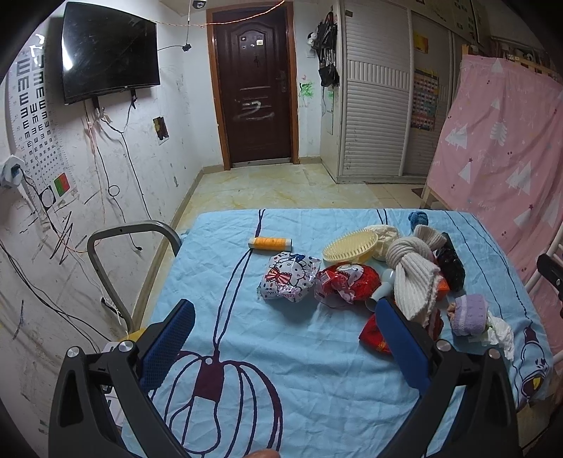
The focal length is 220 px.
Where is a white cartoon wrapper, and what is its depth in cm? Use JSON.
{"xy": [290, 276], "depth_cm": 21.7}
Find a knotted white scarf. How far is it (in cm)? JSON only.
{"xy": [409, 256], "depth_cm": 19.2}
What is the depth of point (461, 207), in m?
1.147
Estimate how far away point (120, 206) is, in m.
0.890
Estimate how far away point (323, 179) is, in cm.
213.0
